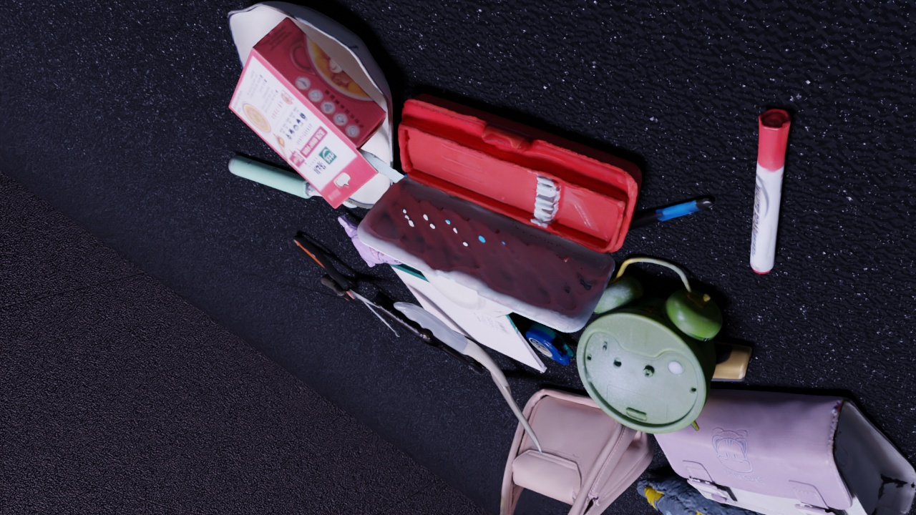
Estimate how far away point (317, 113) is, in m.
0.514
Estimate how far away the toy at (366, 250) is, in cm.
80.9
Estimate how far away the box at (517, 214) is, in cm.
49.9
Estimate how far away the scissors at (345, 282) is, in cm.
102.1
